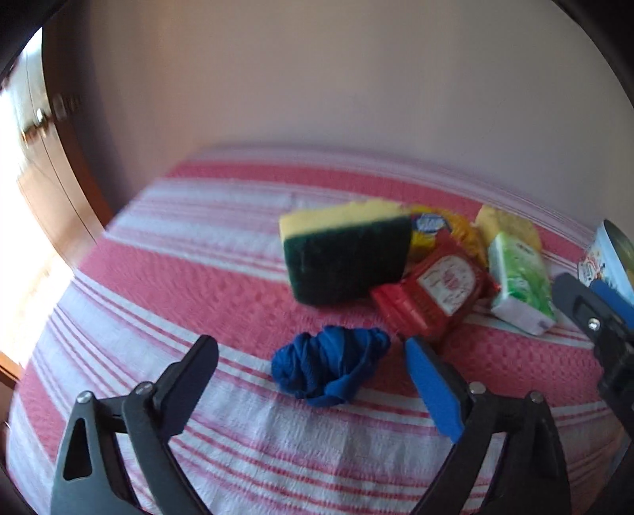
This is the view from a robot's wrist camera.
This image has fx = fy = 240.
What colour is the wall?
The wall is a pale beige-grey.

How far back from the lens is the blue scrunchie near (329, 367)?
~9.2 cm.

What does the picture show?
A robot gripper's view of a table with a striped cloth, holding a sponge, a bunched-up piece of fabric, several small packets and a round container, with an open door to the left.

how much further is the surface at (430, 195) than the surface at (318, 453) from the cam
~13.0 cm.

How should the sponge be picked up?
Grip it gently by its opposite sides, as it is soft and will squash under pressure.

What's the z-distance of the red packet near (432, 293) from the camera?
~10.9 cm.

